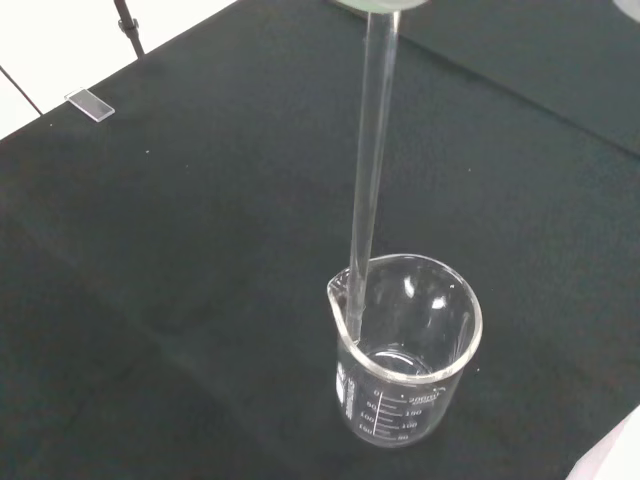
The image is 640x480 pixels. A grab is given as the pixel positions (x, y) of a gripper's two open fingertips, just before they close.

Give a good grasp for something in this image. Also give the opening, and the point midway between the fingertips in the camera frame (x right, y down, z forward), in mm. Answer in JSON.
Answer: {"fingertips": [[298, 175], [434, 151]], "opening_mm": 47, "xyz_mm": [15, -26, 201]}

